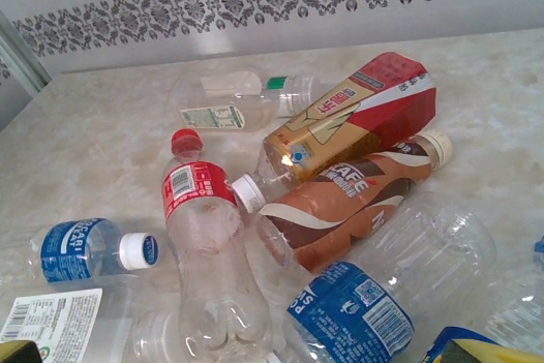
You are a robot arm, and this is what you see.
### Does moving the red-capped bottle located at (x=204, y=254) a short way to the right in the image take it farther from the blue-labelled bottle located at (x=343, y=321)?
no

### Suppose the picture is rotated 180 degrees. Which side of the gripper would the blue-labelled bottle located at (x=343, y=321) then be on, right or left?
left

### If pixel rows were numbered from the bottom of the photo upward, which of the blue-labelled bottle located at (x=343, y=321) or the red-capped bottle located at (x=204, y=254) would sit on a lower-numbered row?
the blue-labelled bottle

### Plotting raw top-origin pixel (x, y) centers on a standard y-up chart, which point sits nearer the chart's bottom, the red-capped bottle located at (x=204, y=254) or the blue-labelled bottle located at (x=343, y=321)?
the red-capped bottle

